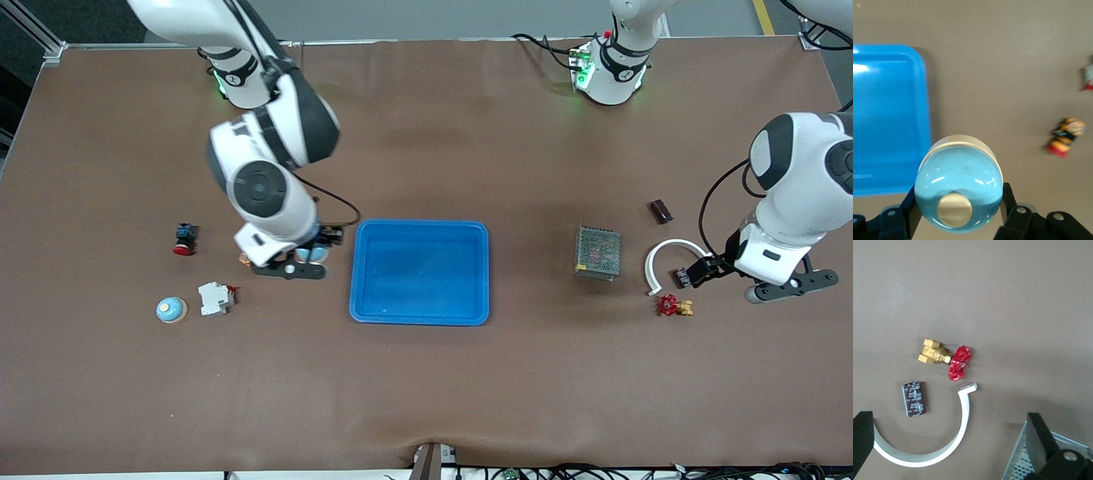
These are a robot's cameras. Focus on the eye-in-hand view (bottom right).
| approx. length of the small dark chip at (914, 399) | 2.0 inches |
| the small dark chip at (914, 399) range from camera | 14.9 inches |
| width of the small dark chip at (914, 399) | 1.1 inches |
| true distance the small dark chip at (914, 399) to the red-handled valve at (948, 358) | 3.1 inches |
